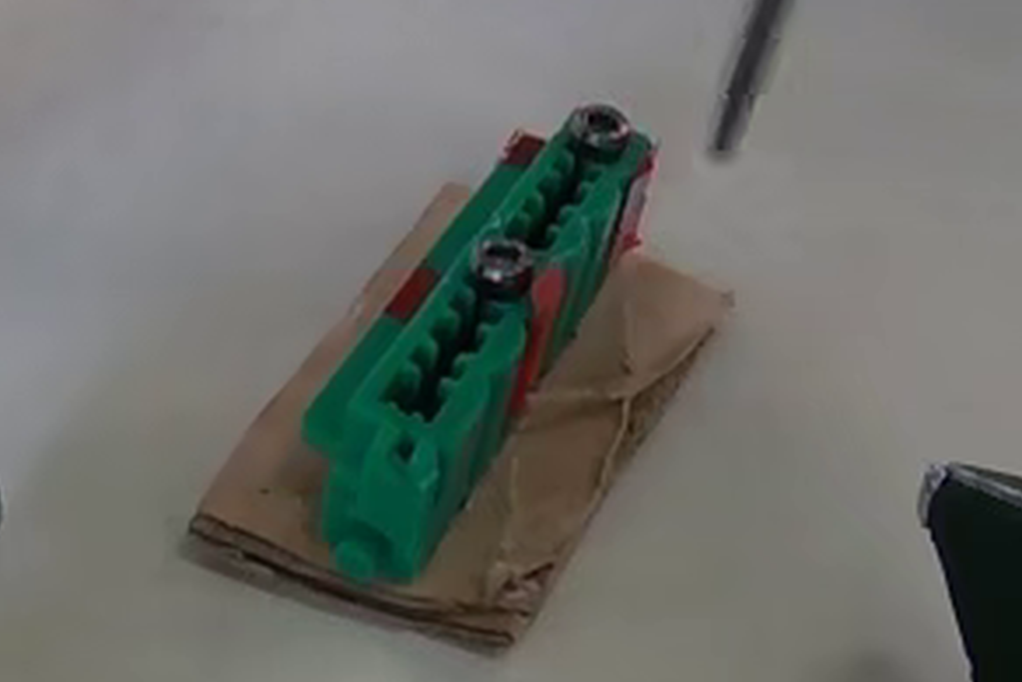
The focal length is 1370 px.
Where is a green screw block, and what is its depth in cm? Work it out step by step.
Position in the image: (407, 421)
Endpoints: (401, 291), (533, 376)
Span in the image = √((533 - 401)² + (376 - 291)²) = 157 px
Real span ≈ 1.2 cm
Depth = focal length × real span / span in the image = 1370 × 1.2 / 157 = 10.5 cm
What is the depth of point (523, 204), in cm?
11.3
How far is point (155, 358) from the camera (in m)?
0.12
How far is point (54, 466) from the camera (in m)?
0.11
